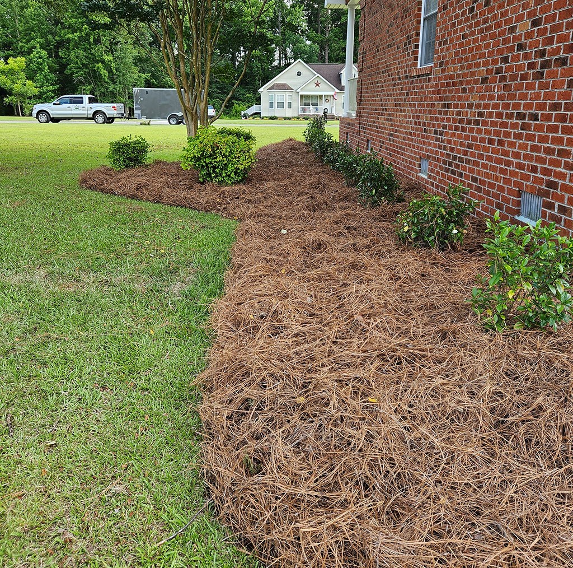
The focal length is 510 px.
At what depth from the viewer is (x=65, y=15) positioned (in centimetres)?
1308

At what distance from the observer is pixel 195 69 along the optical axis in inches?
424

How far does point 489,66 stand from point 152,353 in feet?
12.2

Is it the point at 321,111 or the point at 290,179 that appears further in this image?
the point at 321,111

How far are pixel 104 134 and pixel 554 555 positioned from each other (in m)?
23.8

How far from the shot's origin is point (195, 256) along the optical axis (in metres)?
5.45

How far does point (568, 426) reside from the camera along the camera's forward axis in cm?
224

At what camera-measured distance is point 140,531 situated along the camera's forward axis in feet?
7.36

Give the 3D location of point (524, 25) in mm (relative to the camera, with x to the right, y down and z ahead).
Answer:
(1813, -1967, 3902)

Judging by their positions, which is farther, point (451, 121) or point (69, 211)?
point (69, 211)

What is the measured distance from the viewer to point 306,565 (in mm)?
1968

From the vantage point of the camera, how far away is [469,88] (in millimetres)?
4918

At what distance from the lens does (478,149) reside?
15.5ft

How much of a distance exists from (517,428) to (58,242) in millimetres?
5231

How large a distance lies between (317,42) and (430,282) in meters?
59.6

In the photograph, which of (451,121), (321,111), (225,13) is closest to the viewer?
(451,121)

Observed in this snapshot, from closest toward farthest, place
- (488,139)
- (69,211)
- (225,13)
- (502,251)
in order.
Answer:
(502,251) → (488,139) → (69,211) → (225,13)

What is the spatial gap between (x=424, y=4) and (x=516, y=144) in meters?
3.60

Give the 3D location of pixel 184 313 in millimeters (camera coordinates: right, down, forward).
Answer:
(-837, 247, 4223)

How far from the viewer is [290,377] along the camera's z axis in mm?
2762

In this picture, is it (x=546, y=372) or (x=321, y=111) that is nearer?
(x=546, y=372)

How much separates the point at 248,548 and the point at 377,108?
318 inches

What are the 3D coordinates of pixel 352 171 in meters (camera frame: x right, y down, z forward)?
(0.98, -1.66, 7.58)
